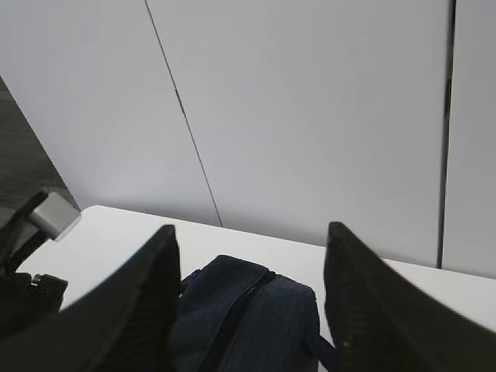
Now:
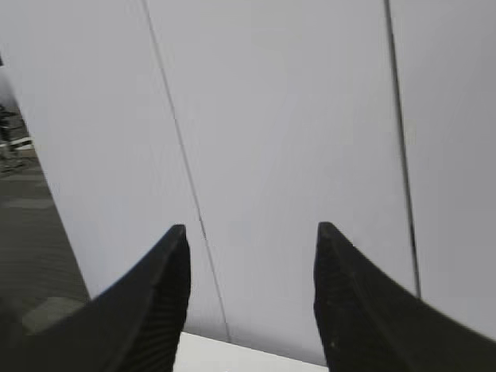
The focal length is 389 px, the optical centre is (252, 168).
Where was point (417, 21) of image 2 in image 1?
out of view
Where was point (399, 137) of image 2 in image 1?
out of view
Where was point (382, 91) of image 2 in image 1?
out of view
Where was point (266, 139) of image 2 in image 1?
out of view
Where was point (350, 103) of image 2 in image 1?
out of view
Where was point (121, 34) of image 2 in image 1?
out of view
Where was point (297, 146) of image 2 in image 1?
out of view
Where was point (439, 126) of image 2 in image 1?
out of view
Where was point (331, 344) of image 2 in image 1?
on the gripper
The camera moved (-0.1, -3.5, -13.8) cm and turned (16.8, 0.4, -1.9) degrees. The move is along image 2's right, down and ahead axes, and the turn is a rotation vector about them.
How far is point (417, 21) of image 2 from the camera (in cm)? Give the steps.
Same point in image 1: out of view, so can't triangulate
Depth by eye: about 35.3 cm
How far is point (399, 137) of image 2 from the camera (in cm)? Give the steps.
Same point in image 1: out of view, so can't triangulate
Depth by eye: about 40.1 cm
